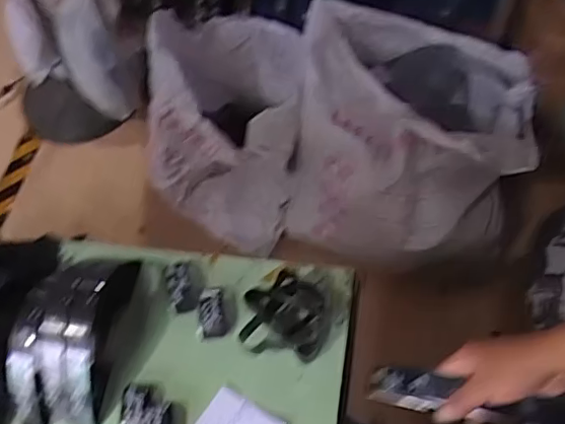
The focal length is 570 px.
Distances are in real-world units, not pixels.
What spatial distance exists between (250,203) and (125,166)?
530 mm

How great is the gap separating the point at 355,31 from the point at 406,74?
0.167 meters

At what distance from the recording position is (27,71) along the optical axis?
75.04 inches

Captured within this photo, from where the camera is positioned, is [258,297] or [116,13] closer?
[258,297]

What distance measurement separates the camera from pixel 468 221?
150.3 cm

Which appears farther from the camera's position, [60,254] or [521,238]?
[521,238]

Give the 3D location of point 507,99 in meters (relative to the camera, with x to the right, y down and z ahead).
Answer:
(0.537, -0.264, 1.436)

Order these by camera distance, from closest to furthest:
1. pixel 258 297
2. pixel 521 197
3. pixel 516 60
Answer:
pixel 258 297
pixel 516 60
pixel 521 197

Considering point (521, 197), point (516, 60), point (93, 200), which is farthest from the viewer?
point (93, 200)

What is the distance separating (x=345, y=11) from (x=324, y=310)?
81.8 cm

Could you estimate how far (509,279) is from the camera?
5.102ft

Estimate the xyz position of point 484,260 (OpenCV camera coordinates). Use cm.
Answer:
(52.7, 12.9, 152.9)

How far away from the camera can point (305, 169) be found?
157.9 centimetres

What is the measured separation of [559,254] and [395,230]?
0.373m

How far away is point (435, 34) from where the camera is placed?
1363 mm

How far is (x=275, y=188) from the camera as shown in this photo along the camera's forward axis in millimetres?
1624

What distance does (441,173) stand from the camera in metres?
1.482

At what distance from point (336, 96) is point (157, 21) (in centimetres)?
45.2

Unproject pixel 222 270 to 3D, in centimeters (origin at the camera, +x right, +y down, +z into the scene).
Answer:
(-9.0, 8.8, 85.3)

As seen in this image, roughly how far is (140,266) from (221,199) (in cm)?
77.9

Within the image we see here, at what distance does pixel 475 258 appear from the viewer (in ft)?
4.984

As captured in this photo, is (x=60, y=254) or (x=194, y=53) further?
(x=194, y=53)

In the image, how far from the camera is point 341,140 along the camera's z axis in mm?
1429
